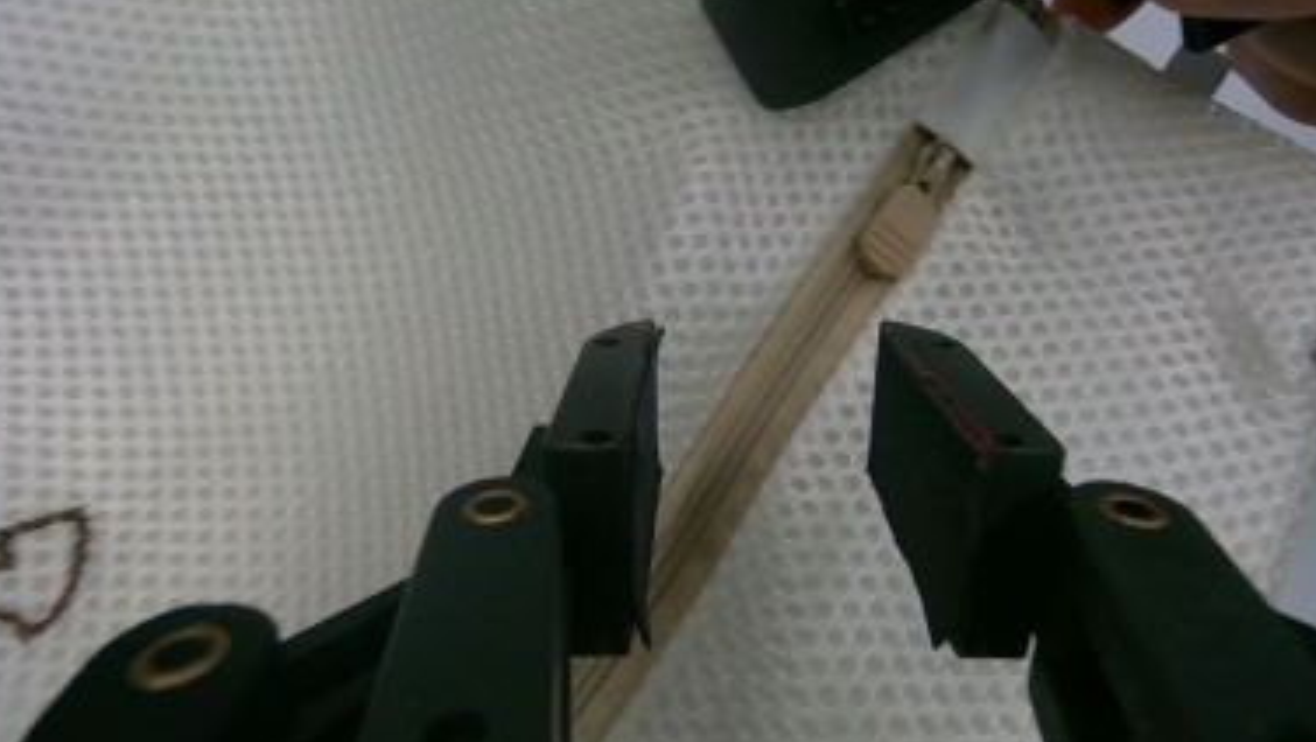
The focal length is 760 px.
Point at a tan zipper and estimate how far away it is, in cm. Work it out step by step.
Position in the image: (880, 239)
Endpoints: (712, 419), (774, 459)
Apparent size = sqrt((774 - 712)^2 + (459 - 419)^2) = 74 px
Physical size ≈ 1.3 cm
Distance = focal length * physical size / apparent size = 760 * 1.3 / 74 = 13.4 cm
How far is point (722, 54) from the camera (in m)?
0.14
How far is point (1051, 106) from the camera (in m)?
0.14
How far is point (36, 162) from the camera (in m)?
0.14
